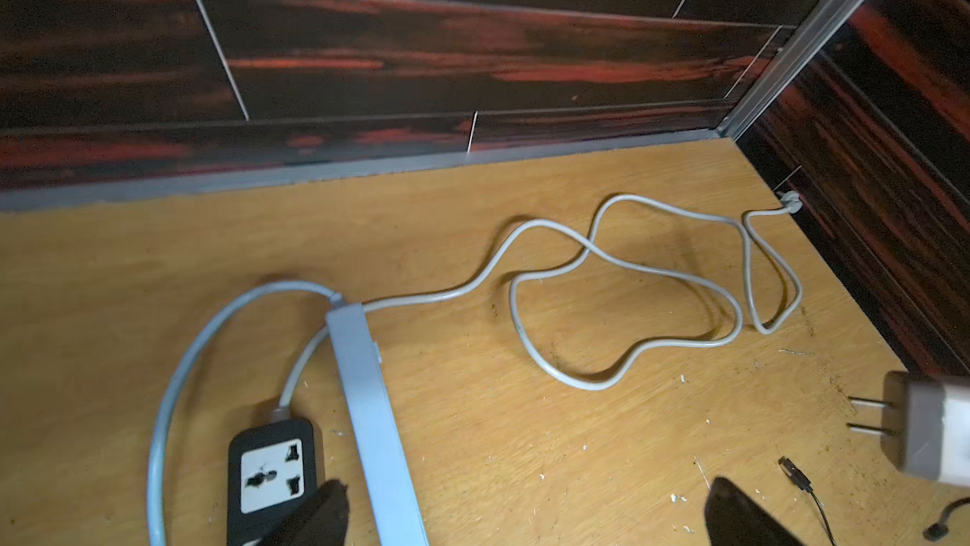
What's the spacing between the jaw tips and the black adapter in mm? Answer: 225
